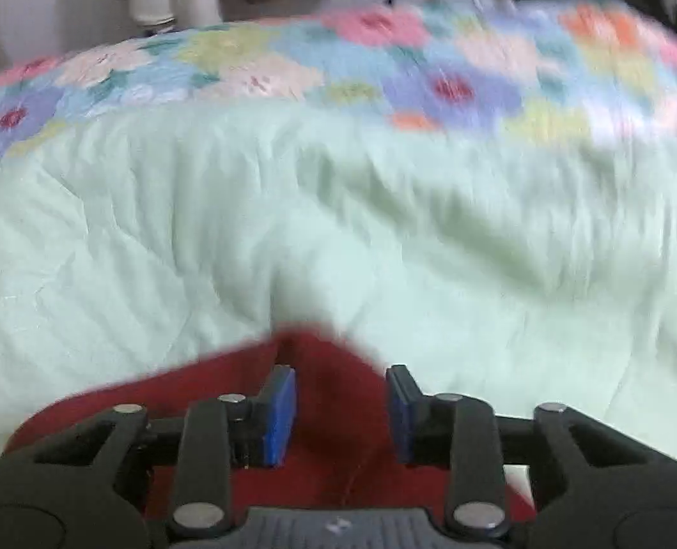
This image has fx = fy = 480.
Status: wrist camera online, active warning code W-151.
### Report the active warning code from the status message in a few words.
Warning code W-151

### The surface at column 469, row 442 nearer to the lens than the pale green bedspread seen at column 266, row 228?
yes

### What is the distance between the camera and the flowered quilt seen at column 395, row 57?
In this image, the depth of the flowered quilt seen at column 395, row 57 is roughly 529 mm.

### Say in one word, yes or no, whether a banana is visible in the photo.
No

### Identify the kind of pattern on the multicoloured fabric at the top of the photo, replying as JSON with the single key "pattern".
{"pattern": "floral"}

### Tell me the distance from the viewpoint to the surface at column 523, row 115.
The range from the camera to the surface at column 523, row 115 is 472 mm.

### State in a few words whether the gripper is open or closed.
The gripper is open

